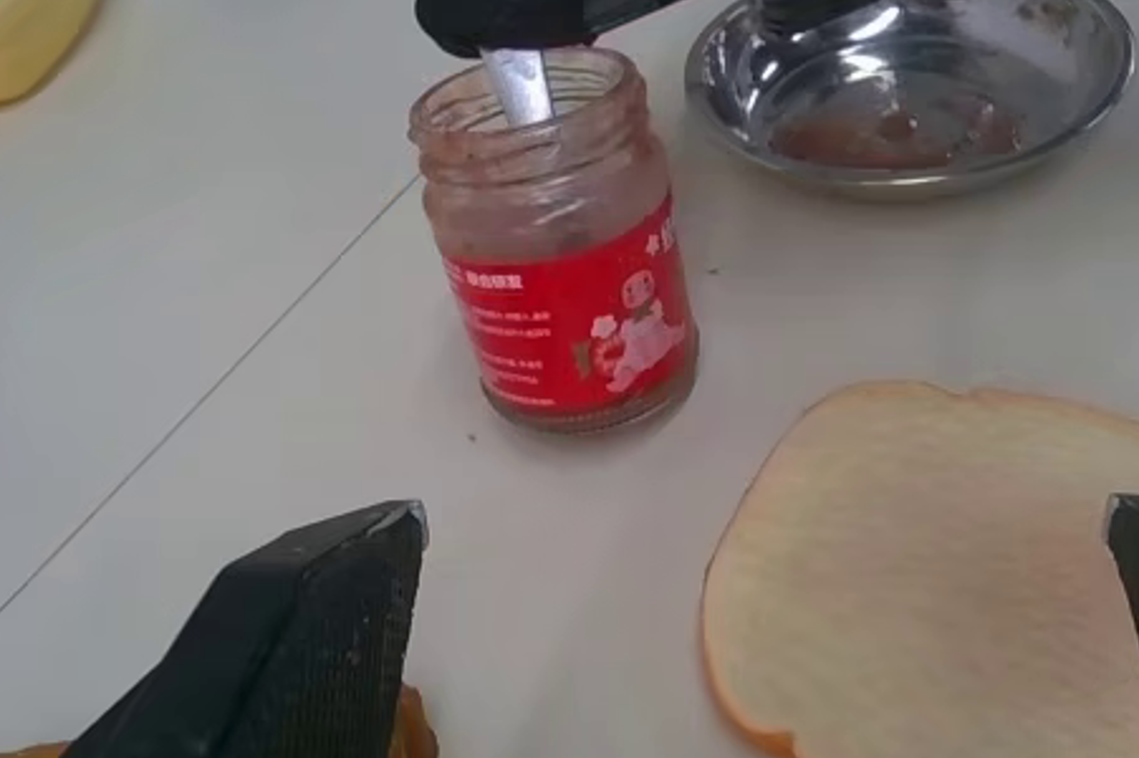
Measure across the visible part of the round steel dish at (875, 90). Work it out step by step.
Physical size ≈ 13.3 cm
Opposite edges: (706, 122), (1133, 43)
Apparent size = √((1133 - 706)² + (122 - 43)²) = 434 px
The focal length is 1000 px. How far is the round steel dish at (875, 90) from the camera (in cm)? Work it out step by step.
Distance = focal length × physical size / apparent size = 1000 × 13.3 / 434 = 30.6 cm
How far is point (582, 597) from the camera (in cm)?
22.4
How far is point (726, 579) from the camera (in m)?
0.212
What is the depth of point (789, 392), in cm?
25.6
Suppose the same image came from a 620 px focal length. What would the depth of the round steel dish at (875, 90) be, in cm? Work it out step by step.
Distance = focal length × physical size / apparent size = 620 × 13.3 / 434 = 19.0 cm
